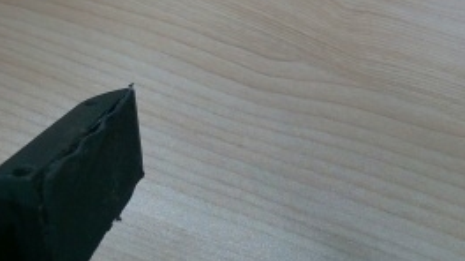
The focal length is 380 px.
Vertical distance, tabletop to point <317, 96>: 0mm
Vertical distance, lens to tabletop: 142mm
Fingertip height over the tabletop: 49mm
